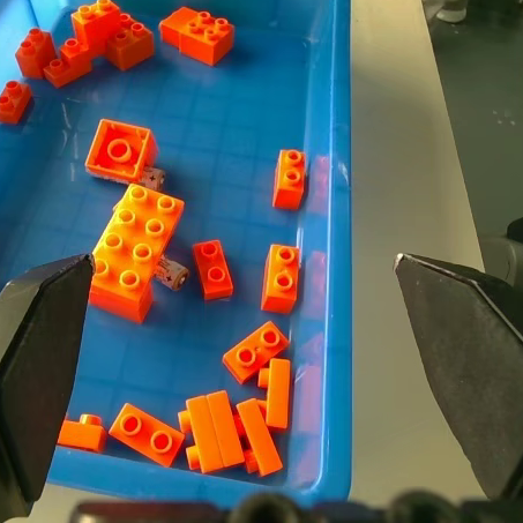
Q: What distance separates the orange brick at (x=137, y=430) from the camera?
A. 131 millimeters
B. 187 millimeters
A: B
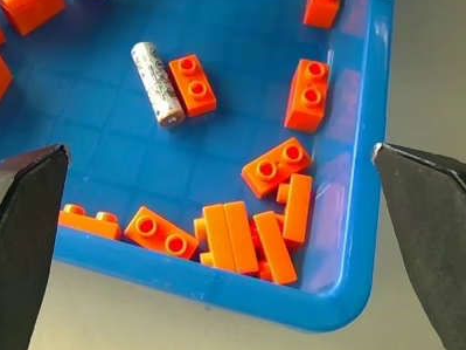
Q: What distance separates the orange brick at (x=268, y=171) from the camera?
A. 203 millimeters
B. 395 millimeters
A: A
